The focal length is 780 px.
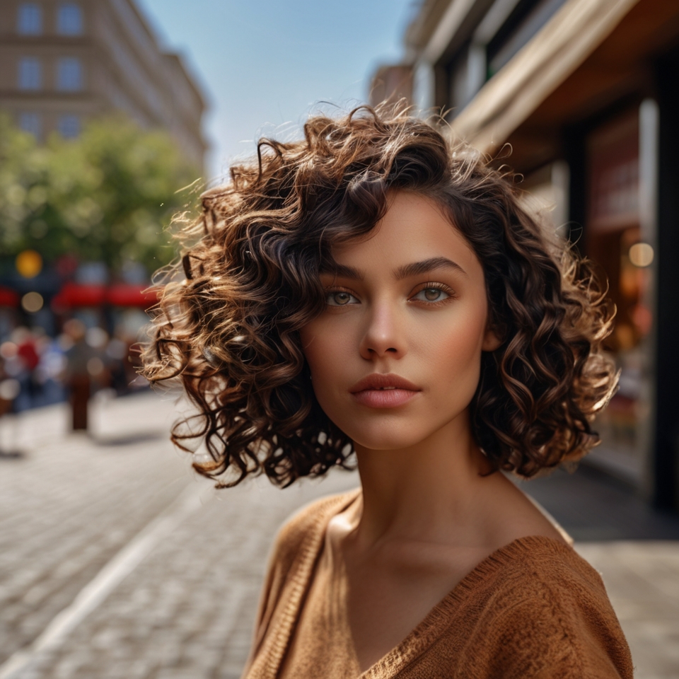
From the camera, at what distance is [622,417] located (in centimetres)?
804

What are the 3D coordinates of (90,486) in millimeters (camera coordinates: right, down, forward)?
(-2687, 1581, 8414)

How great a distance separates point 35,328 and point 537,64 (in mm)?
37298

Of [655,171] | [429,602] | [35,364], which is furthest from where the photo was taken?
[35,364]

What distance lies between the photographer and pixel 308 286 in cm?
133

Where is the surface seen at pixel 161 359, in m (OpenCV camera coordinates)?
(-0.40, 0.04, 1.73)

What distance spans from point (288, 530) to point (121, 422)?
45.2 feet

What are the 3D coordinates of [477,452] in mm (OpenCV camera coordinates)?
(256, 210, 1455)

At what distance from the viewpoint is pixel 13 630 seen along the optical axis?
4238 mm

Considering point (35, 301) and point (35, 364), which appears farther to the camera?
point (35, 301)

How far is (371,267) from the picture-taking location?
1.29m

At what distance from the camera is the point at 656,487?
259 inches

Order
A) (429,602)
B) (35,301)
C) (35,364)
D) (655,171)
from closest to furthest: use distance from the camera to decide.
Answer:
(429,602)
(655,171)
(35,364)
(35,301)

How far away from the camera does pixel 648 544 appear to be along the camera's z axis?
5352 millimetres

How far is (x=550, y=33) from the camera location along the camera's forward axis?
6.24m

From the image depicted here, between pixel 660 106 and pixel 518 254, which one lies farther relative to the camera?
pixel 660 106

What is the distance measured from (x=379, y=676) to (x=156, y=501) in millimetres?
6798

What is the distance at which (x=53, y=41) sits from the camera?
53250 millimetres

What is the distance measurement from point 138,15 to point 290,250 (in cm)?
6773

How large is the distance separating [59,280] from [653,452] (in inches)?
1528

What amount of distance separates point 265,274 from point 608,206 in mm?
7777

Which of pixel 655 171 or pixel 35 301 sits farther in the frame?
pixel 35 301

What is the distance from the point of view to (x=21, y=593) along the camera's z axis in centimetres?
485
